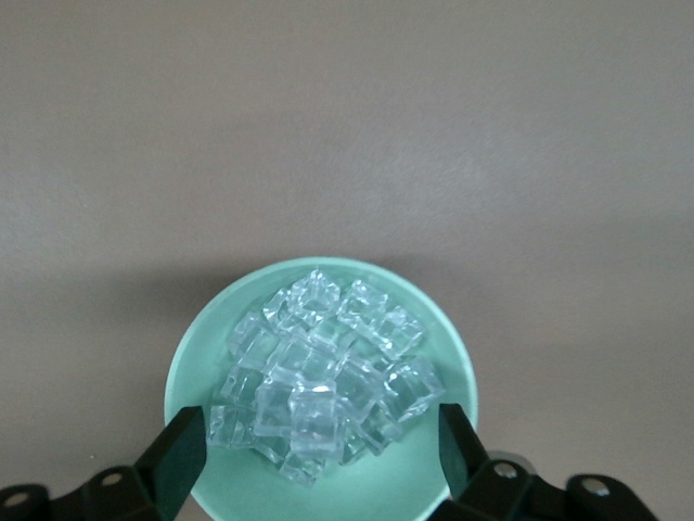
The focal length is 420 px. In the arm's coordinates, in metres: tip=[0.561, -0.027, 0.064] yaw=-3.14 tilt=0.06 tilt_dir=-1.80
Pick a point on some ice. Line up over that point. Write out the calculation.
Ice: pixel (413, 385)
Going straight down, the gripper lands at: (325, 380)
Error right in the image ≈ 0.043 m
Error up in the image ≈ -0.002 m
Image right, in the arm's axes = (cos(yaw), sin(yaw)) = (cos(-3.14), sin(-3.14)) = (-1.000, -0.002)
Image up, in the arm's axes = (-sin(yaw), cos(yaw)) = (0.002, -1.000)
Move = error right × image right + error up × image up = 0.043 × (-1.000, -0.002) + (-0.002) × (0.002, -1.000) = (-0.043, 0.002) m
Target = tip + move = (0.561, -0.027) + (-0.043, 0.002) = (0.518, -0.025) m
Length of the move = √((-0.043)² + 0.002²) = 0.043 m
Lined up to begin with (within 0.02 m)? 0.043 ≥ 0.02, so no
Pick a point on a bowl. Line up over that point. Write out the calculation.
Bowl: pixel (398, 485)
Going straight down, the gripper lands at: (325, 380)
Error right in the image ≈ 0.035 m
Error up in the image ≈ -0.049 m
Image right, in the arm's axes = (cos(yaw), sin(yaw)) = (cos(-3.14), sin(-3.14)) = (-1.000, -0.002)
Image up, in the arm's axes = (-sin(yaw), cos(yaw)) = (0.002, -1.000)
Move = error right × image right + error up × image up = 0.035 × (-1.000, -0.002) + (-0.049) × (0.002, -1.000) = (-0.035, 0.049) m
Target = tip + move = (0.561, -0.027) + (-0.035, 0.049) = (0.526, 0.022) m
Length of the move = √((-0.035)² + 0.049²) = 0.060 m
Lined up to begin with (within 0.02 m)? 0.060 ≥ 0.02, so no
